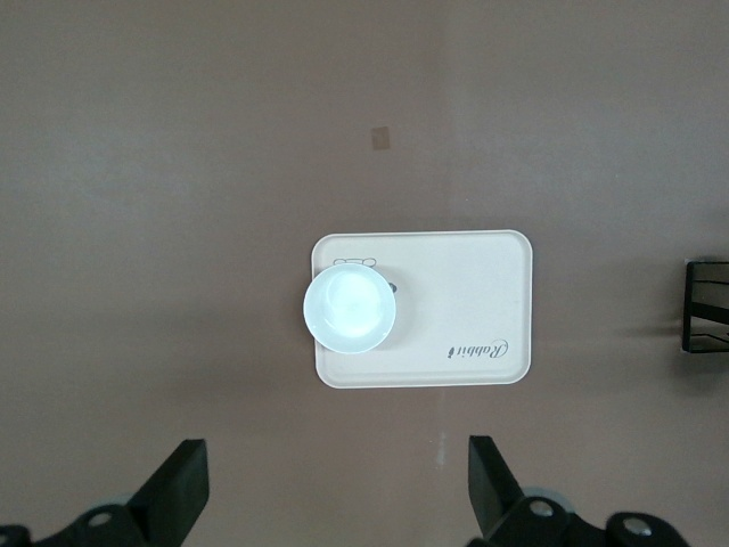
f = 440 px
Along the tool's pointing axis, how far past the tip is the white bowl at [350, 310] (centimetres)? 44.5 cm
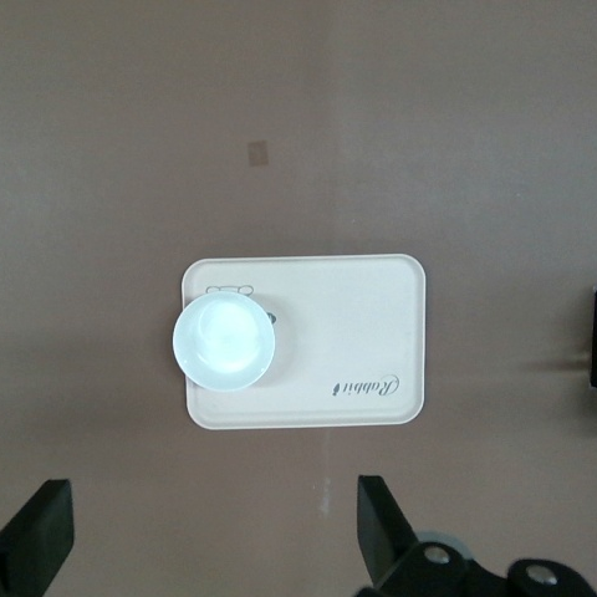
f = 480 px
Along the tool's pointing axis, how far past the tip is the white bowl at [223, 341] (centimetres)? 43.7 cm
